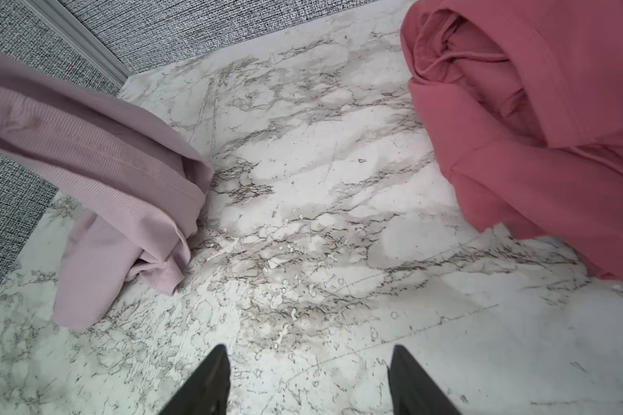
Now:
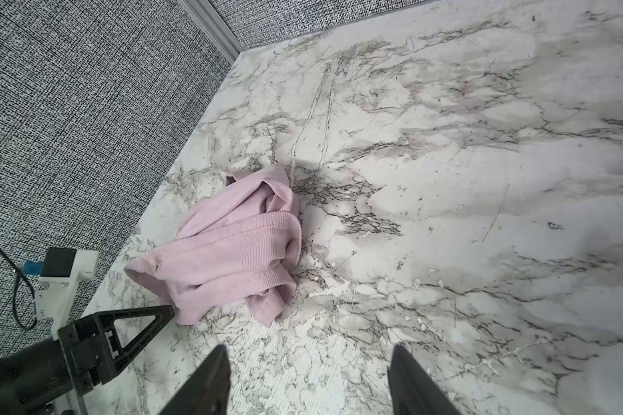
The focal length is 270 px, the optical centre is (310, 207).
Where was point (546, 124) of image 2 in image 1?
[355, 101]
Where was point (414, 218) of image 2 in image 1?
[281, 178]
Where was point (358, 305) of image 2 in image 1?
[246, 252]
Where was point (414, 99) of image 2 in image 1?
[277, 97]
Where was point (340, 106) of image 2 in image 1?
[223, 110]
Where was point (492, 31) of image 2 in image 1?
[323, 46]
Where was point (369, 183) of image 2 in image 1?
[249, 162]
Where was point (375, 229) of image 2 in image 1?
[255, 194]
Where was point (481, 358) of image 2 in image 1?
[327, 254]
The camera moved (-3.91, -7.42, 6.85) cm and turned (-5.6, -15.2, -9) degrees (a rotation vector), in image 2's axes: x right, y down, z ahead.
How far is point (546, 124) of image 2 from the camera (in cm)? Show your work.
Match in image 1: (355, 101)
Lens distortion: small, but non-square pixels can throw off triangulation
Depth by eye ≈ 23.2 cm
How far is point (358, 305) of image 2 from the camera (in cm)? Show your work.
Match in image 1: (246, 252)
Lens distortion: small
Without the rotation = (246, 252) rotated by (5.6, 15.2, 9) degrees = (315, 220)
Parallax in y = 220 − 305 = -85 px
Pixels from centre = 220 − 207 = 13 px
Depth = (focal length × move down − pixels from centre × move ahead) ÷ parallax = (270 × (-7.42) − 13 × 6.85) ÷ (-85) = (-2003.4 − 89.05) ÷ (-85) = -2092.45 ÷ (-85) = 24.6 cm
